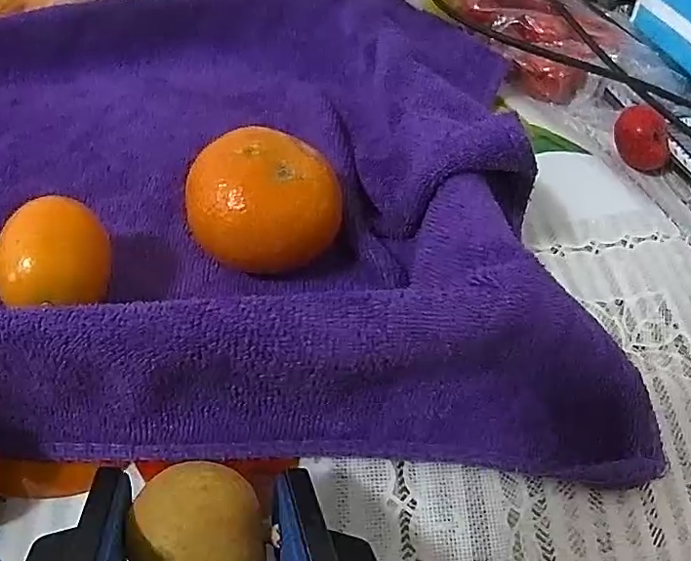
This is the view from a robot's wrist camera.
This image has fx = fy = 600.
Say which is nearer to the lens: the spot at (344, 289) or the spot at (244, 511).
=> the spot at (244, 511)
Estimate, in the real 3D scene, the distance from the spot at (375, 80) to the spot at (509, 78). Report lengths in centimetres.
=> approx. 8.6 centimeters
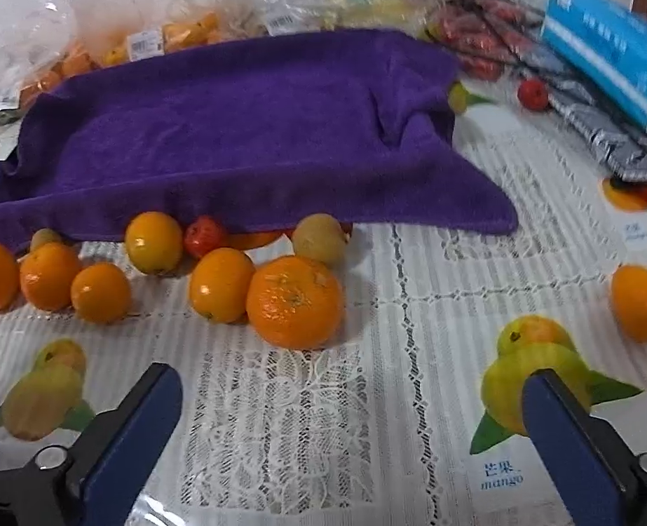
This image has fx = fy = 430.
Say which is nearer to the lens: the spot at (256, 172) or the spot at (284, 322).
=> the spot at (284, 322)
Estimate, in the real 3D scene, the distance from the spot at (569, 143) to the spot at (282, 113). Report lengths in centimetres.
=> approx. 22.0 centimeters
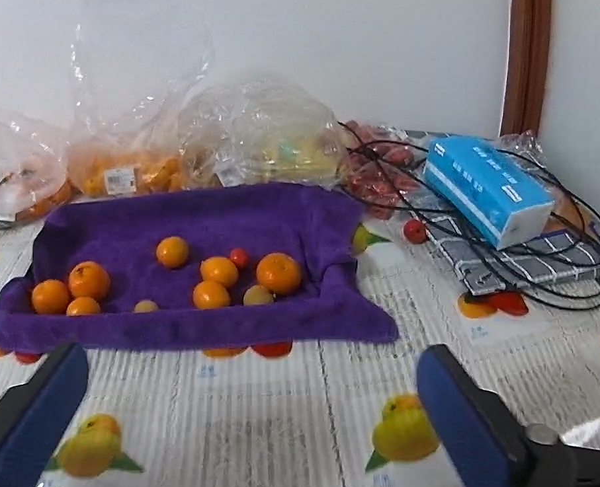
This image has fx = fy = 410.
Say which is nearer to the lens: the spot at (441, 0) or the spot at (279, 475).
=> the spot at (279, 475)
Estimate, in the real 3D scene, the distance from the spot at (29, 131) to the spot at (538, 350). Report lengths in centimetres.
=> approx. 61.4 centimeters
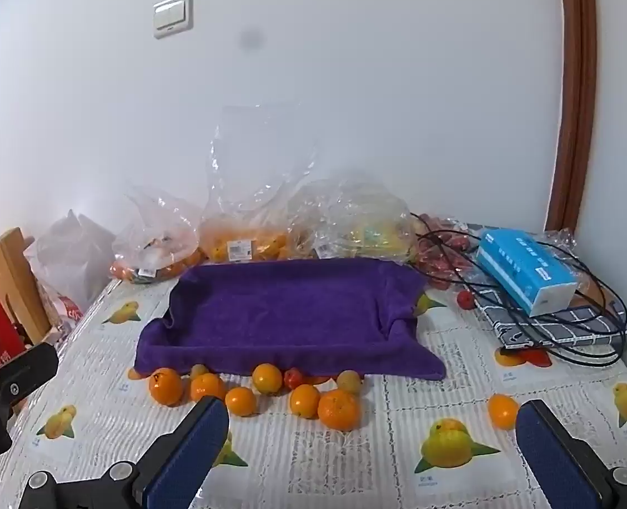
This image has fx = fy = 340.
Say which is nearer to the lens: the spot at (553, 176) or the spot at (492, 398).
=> the spot at (492, 398)
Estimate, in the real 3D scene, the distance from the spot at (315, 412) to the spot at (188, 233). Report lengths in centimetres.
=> approx. 36.0 centimeters
